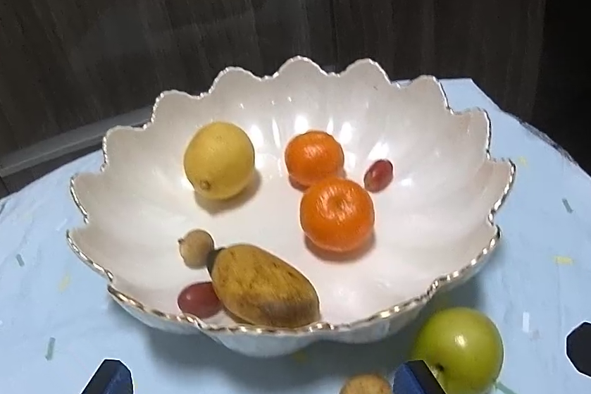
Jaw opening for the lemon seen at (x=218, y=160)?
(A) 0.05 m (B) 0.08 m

(A)

